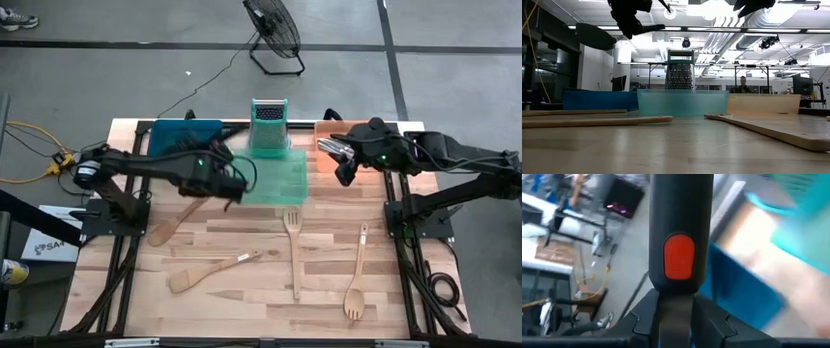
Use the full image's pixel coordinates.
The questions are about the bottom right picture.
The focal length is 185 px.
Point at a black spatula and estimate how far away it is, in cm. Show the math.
Pixel: (678, 249)
Opposite edges: (650, 227), (708, 229)
Span in pixels = √((708 − 650)² + (229 − 227)²) = 58 px
Real span ≈ 2.4 cm
Distance from the camera = focal length × real span / span in pixels = 185 × 2.4 / 58 = 7.7 cm
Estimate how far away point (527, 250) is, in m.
4.72
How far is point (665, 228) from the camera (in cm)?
7.4
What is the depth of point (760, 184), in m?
0.25
